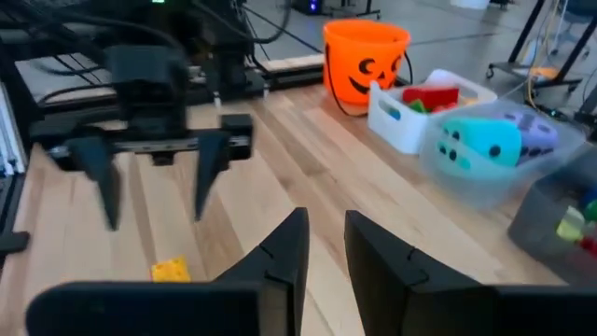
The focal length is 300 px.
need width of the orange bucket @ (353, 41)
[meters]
0.147 meters.
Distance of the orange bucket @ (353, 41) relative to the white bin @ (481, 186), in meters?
0.331 meters.
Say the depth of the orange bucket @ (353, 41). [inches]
21.8 inches.
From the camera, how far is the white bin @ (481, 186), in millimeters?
396 millimeters.
